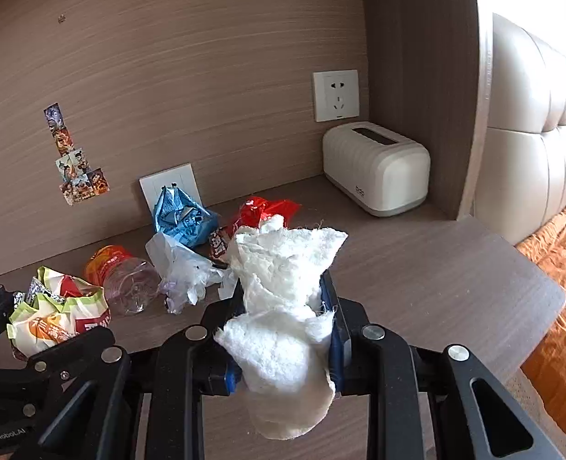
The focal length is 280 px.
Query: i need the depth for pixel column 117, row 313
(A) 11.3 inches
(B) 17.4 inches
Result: (A) 11.3 inches
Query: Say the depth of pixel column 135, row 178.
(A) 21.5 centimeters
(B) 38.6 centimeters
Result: (B) 38.6 centimeters
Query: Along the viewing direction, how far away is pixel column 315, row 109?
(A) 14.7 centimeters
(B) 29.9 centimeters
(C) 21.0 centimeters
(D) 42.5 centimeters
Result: (D) 42.5 centimeters
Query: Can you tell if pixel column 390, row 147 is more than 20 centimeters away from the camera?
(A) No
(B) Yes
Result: (B) Yes
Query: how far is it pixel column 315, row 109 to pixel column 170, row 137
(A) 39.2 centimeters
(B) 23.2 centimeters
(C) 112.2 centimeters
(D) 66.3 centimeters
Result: (B) 23.2 centimeters
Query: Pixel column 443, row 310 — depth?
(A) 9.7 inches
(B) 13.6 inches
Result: (A) 9.7 inches
